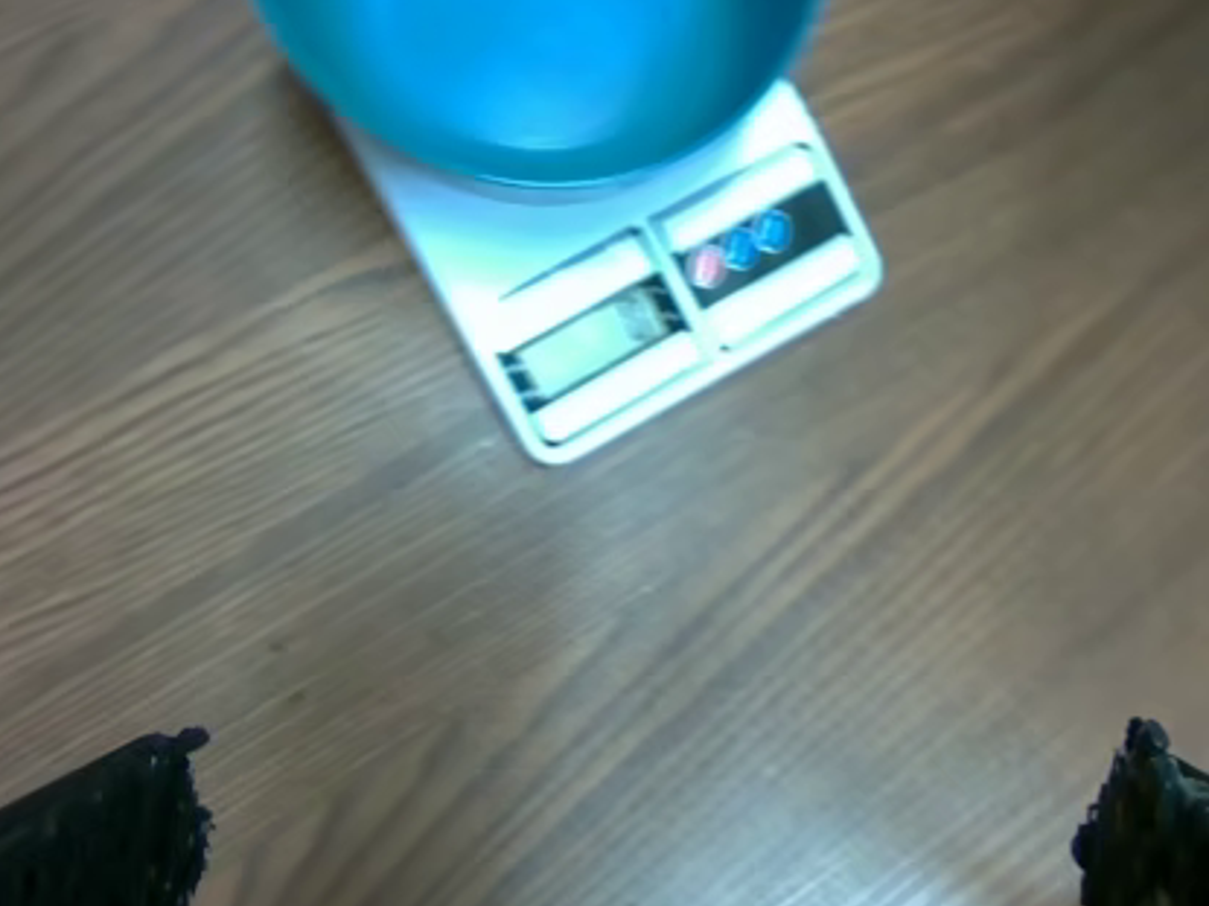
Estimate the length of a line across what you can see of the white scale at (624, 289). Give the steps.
Real size ≈ 15.3 cm
Edges: (446, 306), (804, 105)
Apparent size = √((804 - 446)² + (306 - 105)²) = 411 px
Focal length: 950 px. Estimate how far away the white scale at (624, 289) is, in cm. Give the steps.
Distance = focal length · real size / apparent size = 950 · 15.3 / 411 = 35.4 cm
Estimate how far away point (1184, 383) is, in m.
0.398
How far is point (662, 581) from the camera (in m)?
0.356
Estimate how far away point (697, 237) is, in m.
0.347
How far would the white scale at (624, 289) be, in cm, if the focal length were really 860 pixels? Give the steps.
Distance = focal length · real size / apparent size = 860 · 15.3 / 411 = 32.0 cm
